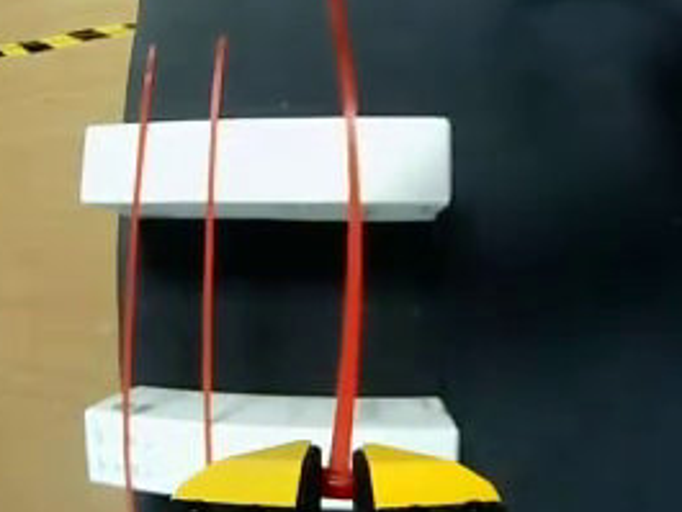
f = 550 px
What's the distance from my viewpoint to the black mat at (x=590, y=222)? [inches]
18.6 in
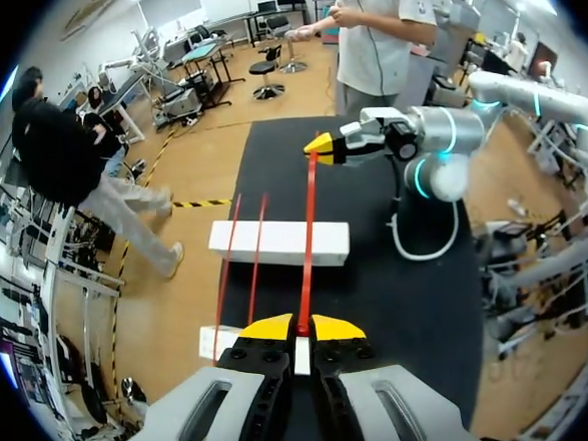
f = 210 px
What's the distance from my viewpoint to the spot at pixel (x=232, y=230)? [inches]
16.4 in
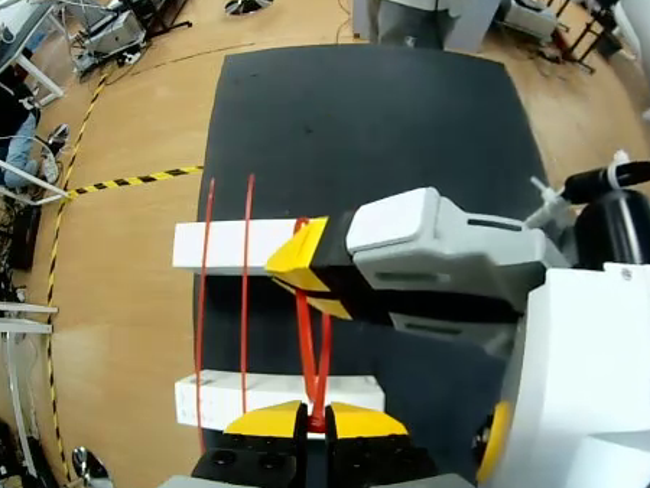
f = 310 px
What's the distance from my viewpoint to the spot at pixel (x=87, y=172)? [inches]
57.5 in
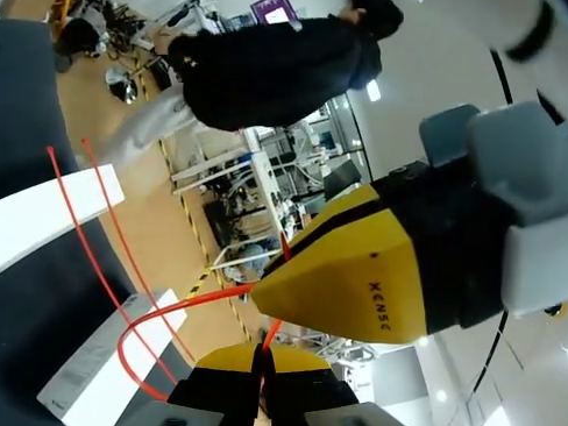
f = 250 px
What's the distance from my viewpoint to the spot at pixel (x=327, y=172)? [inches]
114.6 in
